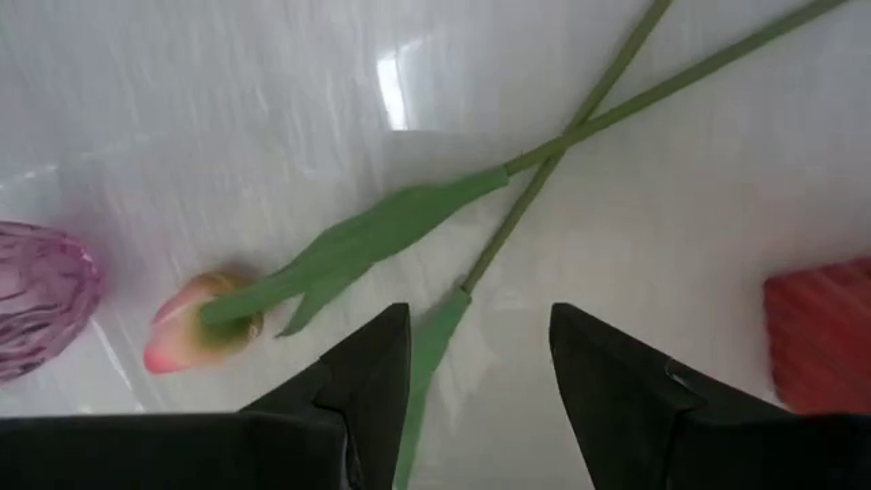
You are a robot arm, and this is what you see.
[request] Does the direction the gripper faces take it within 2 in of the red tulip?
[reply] no
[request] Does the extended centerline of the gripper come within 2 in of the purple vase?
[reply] no
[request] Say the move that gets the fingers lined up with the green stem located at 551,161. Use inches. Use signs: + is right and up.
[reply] [+1.1, +1.3]
